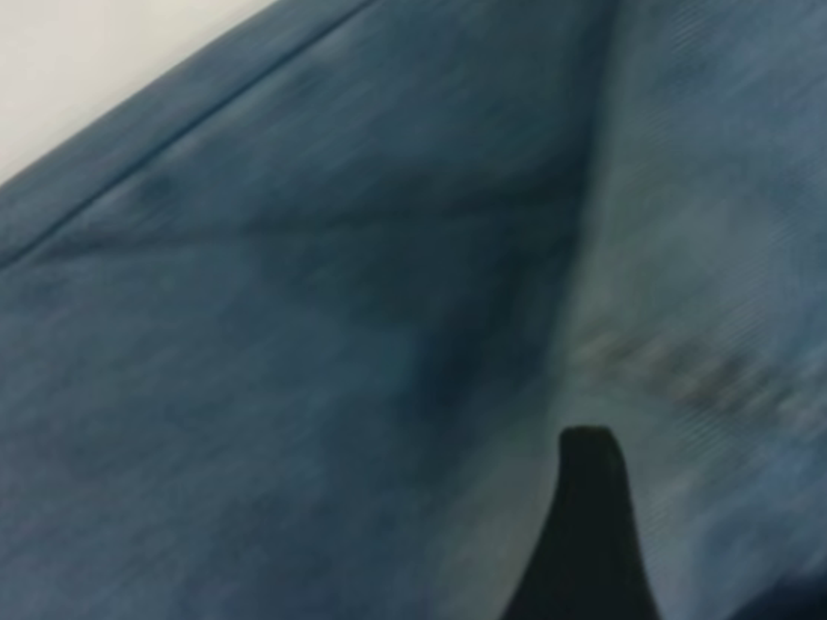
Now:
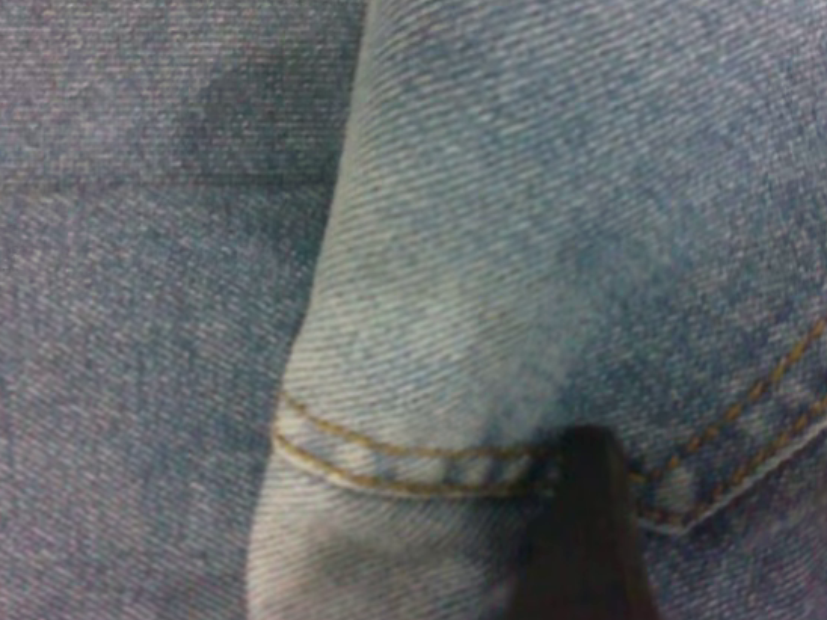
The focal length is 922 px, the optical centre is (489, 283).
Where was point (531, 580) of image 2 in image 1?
on the gripper
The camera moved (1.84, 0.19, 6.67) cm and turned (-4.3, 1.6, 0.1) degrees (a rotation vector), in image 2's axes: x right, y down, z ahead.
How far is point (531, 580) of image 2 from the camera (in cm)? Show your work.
In image 1: it moves with the camera, so can't triangulate
Estimated depth ≈ 8.9 cm
